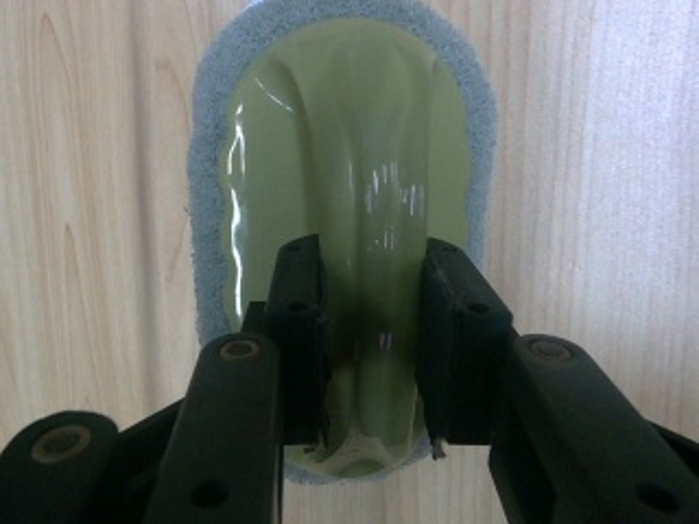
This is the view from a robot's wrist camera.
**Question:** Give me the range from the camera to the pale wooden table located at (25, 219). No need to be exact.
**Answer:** 23 centimetres

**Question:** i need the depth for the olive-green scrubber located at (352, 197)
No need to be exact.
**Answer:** 9 centimetres

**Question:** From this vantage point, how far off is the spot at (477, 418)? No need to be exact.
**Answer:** 8 centimetres

